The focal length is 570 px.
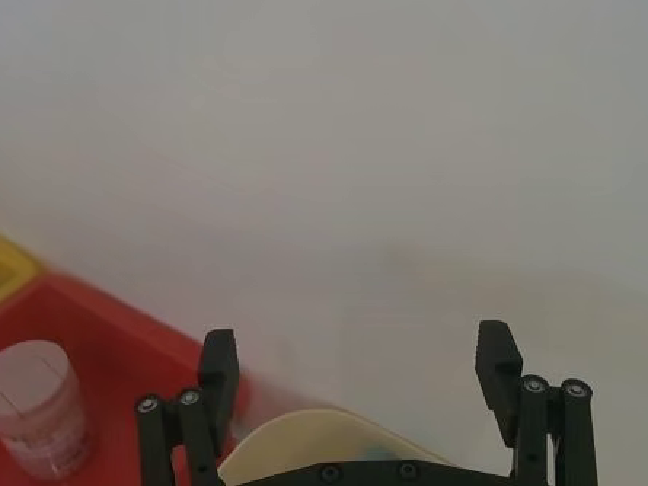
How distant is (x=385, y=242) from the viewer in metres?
0.237

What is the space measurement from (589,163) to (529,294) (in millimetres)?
61

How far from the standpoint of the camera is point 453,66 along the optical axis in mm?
176

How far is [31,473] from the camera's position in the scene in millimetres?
352

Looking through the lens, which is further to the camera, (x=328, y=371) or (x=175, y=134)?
(x=328, y=371)

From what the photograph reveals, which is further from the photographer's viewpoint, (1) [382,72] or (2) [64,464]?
(2) [64,464]

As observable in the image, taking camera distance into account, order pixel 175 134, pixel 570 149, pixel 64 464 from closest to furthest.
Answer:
pixel 570 149
pixel 175 134
pixel 64 464

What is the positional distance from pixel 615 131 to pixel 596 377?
0.105m

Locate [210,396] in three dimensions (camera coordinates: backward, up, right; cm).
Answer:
(-15.5, -4.1, -3.0)

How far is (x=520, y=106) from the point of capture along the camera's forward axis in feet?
0.565

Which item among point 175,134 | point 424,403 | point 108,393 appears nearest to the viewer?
point 175,134

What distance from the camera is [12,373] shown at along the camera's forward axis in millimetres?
325

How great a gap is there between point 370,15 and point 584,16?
2.56 inches

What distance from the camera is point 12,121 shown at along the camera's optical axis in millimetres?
338

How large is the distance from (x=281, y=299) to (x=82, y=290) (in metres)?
0.173

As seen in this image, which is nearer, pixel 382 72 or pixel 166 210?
pixel 382 72

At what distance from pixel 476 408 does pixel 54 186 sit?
278 millimetres

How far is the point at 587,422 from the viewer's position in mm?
142

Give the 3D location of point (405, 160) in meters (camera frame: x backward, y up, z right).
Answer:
(-0.207, 0.030, 0.030)

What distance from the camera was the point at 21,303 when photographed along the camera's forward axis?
0.385 m

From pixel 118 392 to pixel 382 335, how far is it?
0.220 meters

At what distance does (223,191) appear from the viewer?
27.2cm

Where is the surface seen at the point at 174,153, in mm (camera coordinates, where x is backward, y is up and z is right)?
(-275, 43, -72)
